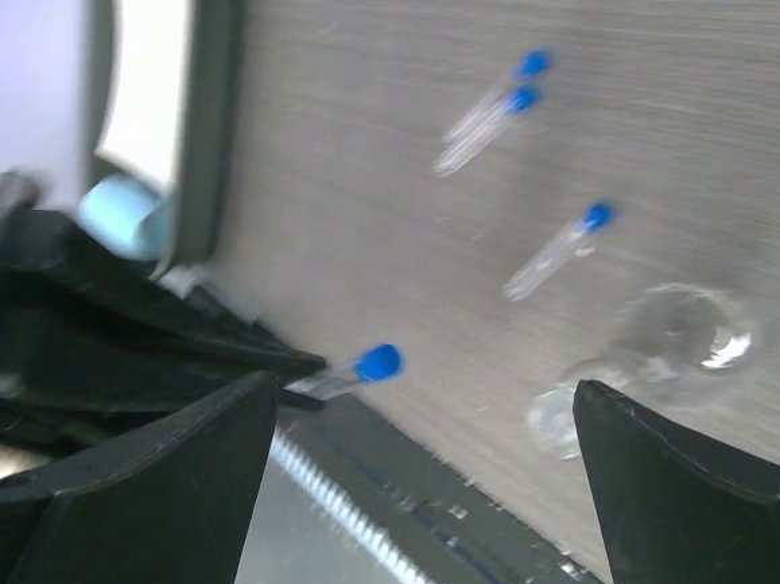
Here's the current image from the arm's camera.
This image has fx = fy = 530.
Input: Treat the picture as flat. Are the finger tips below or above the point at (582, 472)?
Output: above
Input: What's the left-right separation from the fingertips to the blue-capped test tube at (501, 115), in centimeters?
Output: right 4.7
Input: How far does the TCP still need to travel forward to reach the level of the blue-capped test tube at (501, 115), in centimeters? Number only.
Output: 24.9
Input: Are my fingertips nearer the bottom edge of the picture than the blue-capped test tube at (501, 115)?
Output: yes
